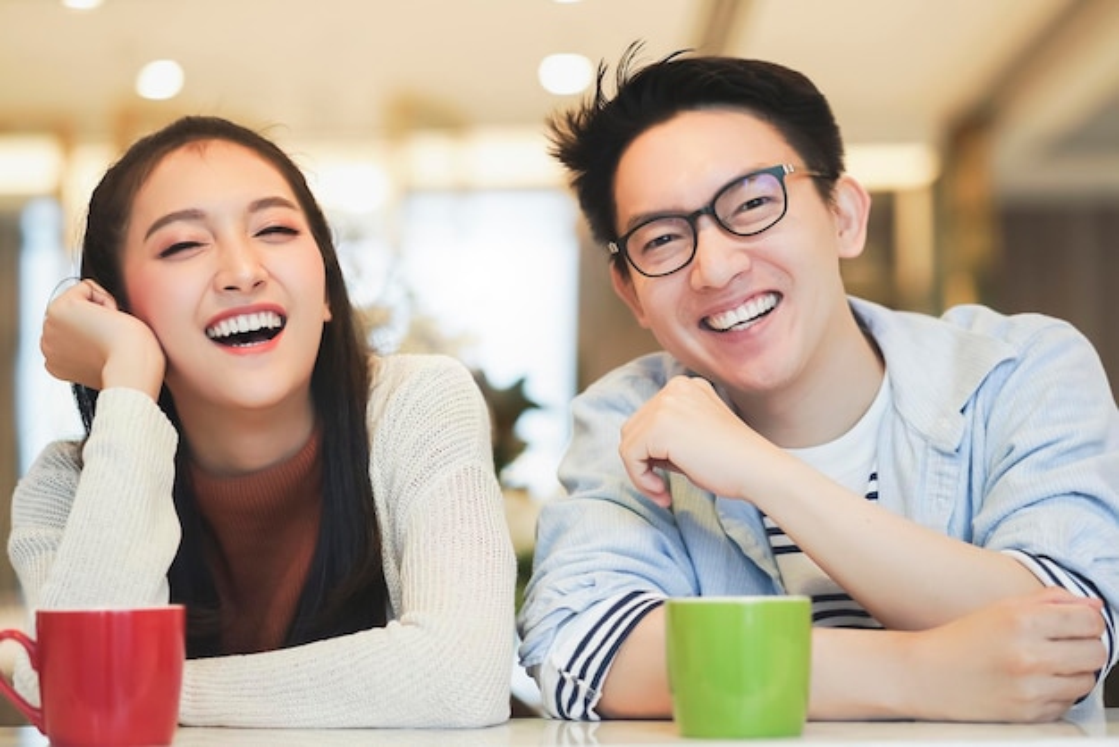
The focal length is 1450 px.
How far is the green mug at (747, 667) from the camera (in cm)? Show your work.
Edge pixels: (666, 667), (810, 667)
Physical span ≈ 9.3 cm
Span in pixels = 810 − 666 = 144 px
Distance from the camera = focal length × physical span / span in pixels = 1450 × 9.3 / 144 = 93.6 cm
